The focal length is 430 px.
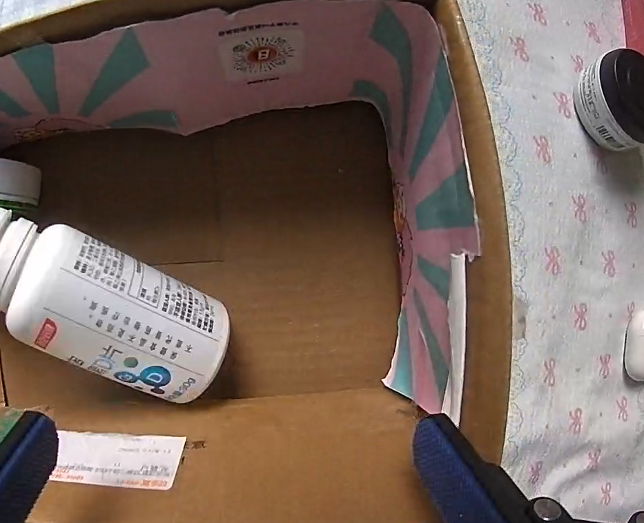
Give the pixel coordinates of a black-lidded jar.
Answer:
[625, 99]

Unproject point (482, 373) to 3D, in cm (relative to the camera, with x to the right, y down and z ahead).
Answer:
(4.8, 3.1, 11.3)

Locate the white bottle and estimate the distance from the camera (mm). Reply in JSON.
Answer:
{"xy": [108, 301], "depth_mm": 140}

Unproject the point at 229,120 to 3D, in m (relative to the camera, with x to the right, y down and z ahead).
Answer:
(-0.040, -0.065, 0.183)

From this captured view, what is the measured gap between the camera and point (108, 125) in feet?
0.57

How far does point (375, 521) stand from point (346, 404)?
2.73 inches

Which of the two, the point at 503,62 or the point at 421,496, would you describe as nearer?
the point at 421,496

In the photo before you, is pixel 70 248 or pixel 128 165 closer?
pixel 70 248

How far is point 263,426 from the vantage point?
0.16m

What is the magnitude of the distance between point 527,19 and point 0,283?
0.988ft

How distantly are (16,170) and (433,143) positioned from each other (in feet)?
0.54

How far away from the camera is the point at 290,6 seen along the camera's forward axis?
11.3cm

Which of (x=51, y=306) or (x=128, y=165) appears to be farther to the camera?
(x=128, y=165)

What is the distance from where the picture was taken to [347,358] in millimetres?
197

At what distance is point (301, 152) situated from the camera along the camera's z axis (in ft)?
0.64

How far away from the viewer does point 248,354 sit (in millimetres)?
194

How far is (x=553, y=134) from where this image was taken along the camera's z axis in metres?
0.21

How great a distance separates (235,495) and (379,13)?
0.531 feet

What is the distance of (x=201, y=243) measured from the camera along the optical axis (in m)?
0.19
